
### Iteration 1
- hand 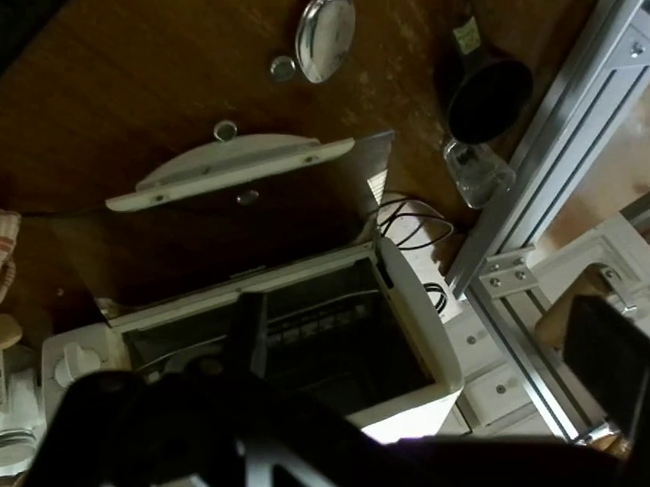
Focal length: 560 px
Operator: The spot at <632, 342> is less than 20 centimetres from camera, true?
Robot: Yes
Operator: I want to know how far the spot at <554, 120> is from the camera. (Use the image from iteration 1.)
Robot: ~55.3 centimetres

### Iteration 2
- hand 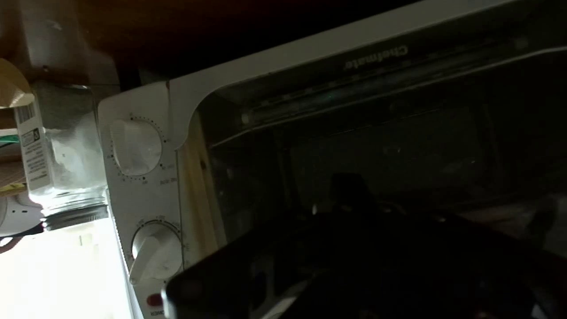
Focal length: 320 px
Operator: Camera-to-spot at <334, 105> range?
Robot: ~29.5 centimetres
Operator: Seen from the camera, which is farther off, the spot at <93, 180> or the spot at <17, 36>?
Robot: The spot at <93, 180>
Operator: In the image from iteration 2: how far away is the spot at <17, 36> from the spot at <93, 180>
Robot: ~11.0 centimetres
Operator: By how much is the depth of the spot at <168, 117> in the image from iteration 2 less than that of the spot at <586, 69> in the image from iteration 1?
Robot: 25.0 centimetres
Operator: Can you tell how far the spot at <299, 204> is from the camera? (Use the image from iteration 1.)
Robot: ~55.0 centimetres
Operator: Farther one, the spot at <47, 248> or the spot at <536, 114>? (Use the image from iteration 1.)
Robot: The spot at <536, 114>
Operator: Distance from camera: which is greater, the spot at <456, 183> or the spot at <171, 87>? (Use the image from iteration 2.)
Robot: The spot at <456, 183>
